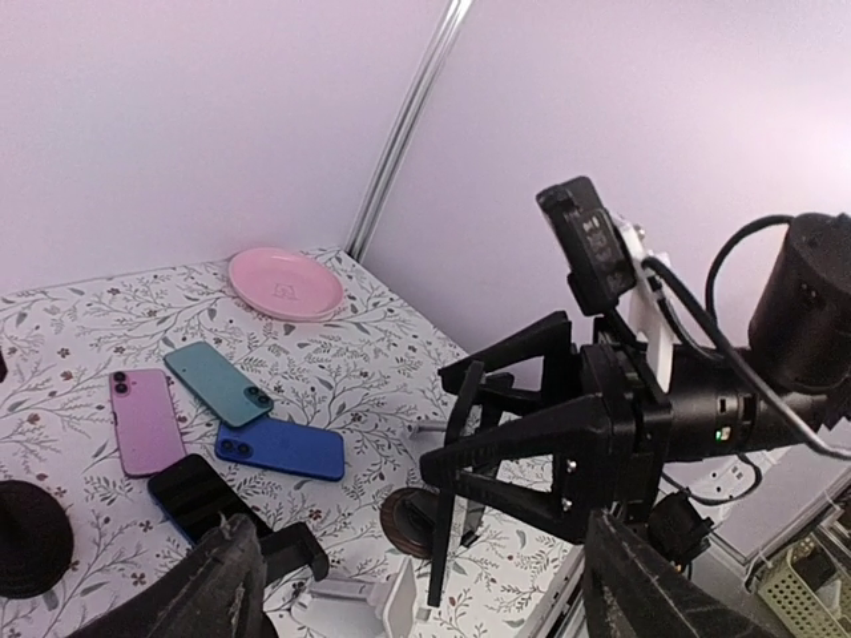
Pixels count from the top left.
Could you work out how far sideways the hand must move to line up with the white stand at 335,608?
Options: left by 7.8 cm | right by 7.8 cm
left by 7.8 cm
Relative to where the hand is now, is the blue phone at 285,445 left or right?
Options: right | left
left
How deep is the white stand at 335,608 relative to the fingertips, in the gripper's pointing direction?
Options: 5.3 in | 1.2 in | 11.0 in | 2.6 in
5.3 in
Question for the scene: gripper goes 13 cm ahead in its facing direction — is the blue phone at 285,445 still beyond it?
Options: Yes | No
Yes
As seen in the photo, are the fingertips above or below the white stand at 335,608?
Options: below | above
above
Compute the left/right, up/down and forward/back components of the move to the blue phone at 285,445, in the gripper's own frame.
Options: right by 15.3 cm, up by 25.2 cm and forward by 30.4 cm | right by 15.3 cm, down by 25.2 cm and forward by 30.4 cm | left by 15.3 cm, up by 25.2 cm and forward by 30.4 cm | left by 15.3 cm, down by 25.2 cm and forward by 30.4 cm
left by 15.3 cm, down by 25.2 cm and forward by 30.4 cm
